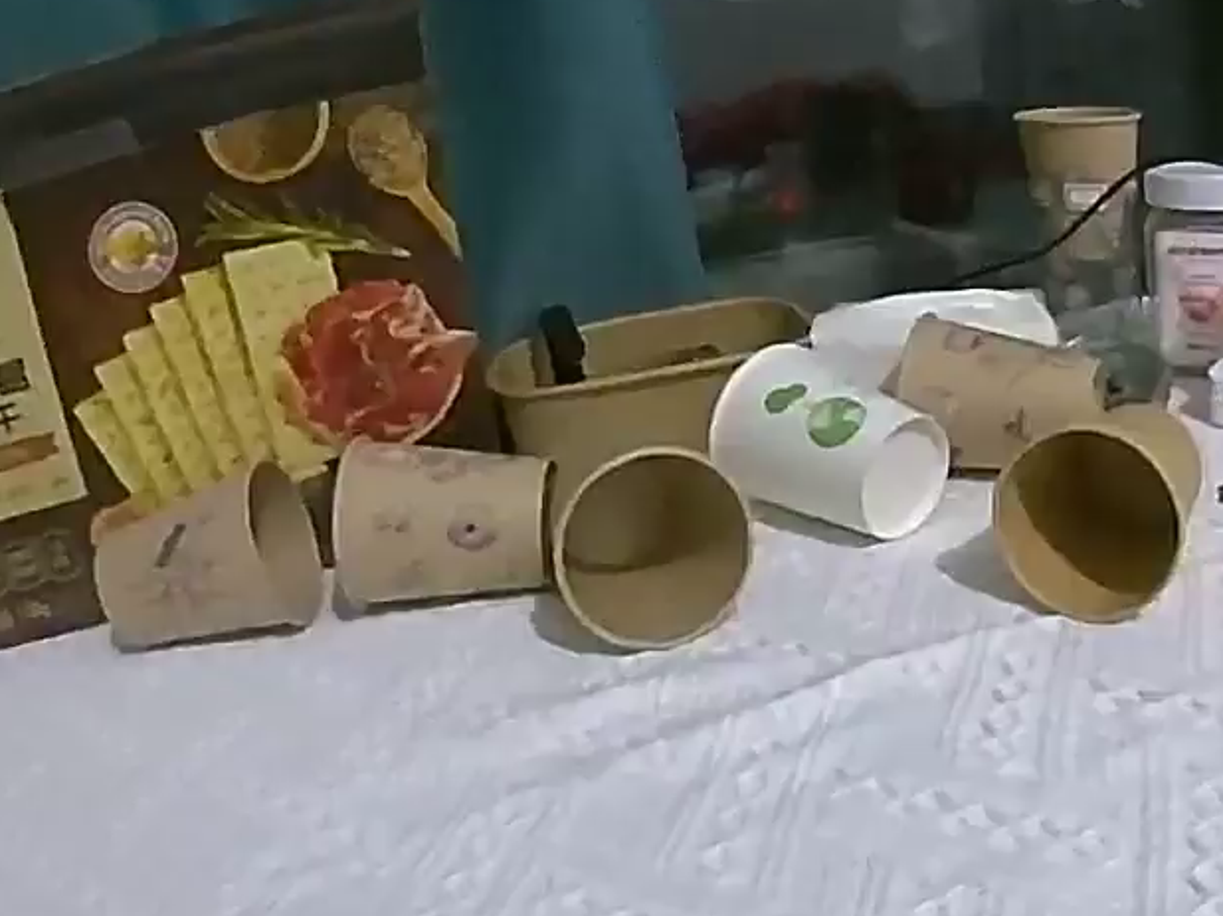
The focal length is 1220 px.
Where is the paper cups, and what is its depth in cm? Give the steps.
Location: (646, 547)
Edges: (553, 573), (751, 524)
Size in pixels = √((751 − 553)² + (573 − 524)²) = 204 px
Physical size ≈ 7.7 cm
Distance from the camera = focal length × physical size / size in pixels = 1220 × 7.7 / 204 = 46.0 cm
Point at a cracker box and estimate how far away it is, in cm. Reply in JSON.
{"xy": [133, 337], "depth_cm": 49.9}
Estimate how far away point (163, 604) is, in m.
0.489
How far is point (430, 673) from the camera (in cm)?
45.8
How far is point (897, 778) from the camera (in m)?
0.354
